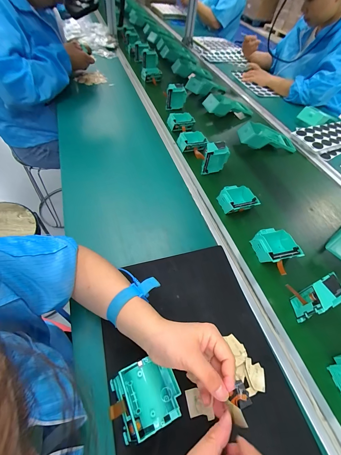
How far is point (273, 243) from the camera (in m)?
0.442
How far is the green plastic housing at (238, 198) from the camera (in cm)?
53.3
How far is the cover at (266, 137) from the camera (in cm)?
71.9
